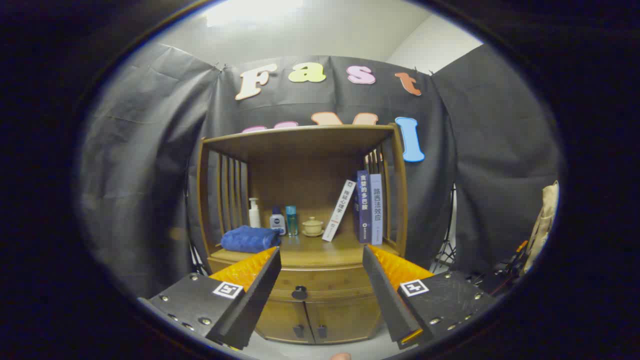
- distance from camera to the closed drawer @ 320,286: 34.3 cm
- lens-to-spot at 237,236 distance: 43.7 cm
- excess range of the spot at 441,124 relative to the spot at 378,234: 35.1 cm
